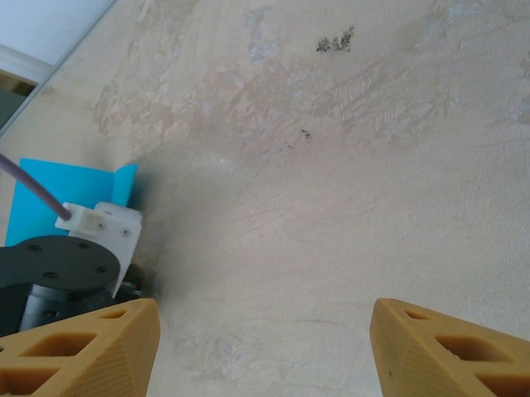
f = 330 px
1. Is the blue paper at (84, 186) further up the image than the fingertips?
Yes.
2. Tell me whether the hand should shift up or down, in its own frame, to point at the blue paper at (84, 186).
In the gripper's own frame, the vertical direction toward the blue paper at (84, 186) is down.
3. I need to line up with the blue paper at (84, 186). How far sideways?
Roughly 8.5 in to the left for the blue paper at (84, 186).
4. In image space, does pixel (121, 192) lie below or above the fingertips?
In the photo, pixel (121, 192) is above the fingertips.
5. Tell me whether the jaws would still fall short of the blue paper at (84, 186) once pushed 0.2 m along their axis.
yes
